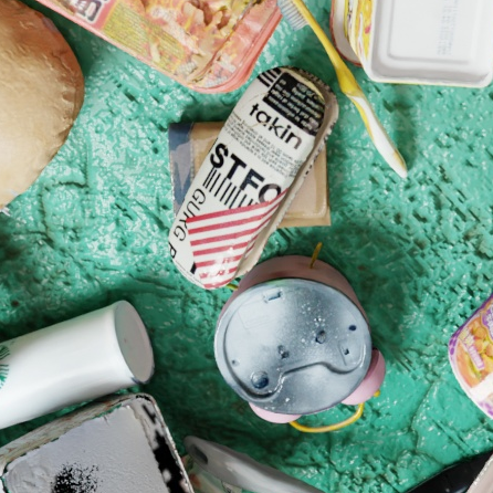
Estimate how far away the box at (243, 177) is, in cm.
70.5
